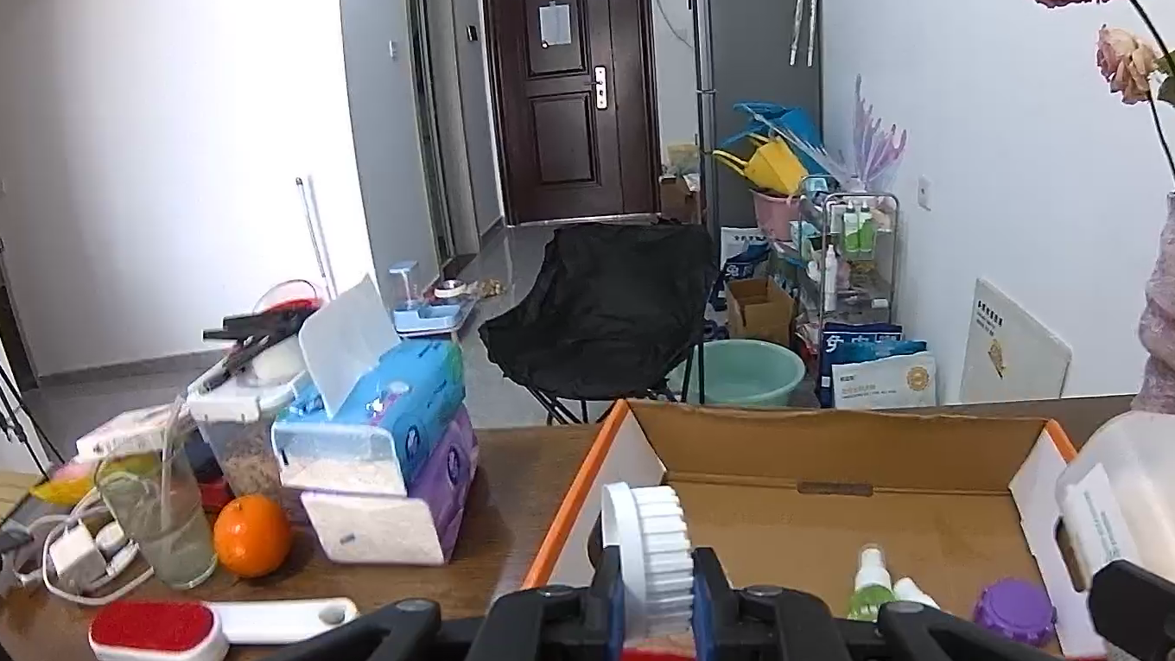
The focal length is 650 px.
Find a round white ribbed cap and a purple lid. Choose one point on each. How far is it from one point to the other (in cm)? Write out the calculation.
Round white ribbed cap: at (655, 543), depth ~ 13.3 cm
Purple lid: at (1015, 611), depth ~ 33.4 cm
Offset in the image plane ~ 23.6 cm
Depth offset = 33.4 - 13.3 = 20.1 cm
Distance = sqrt(offset in the image plane**2 + depth offset**2) = sqrt(23.6**2 + 20.1**2) = 31.0 cm
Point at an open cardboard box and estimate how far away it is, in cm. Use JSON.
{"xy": [837, 431], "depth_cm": 46.4}
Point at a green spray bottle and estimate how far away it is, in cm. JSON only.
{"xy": [872, 578], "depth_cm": 36.5}
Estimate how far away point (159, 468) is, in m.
0.375
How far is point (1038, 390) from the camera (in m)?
1.163
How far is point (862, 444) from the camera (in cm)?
46.5
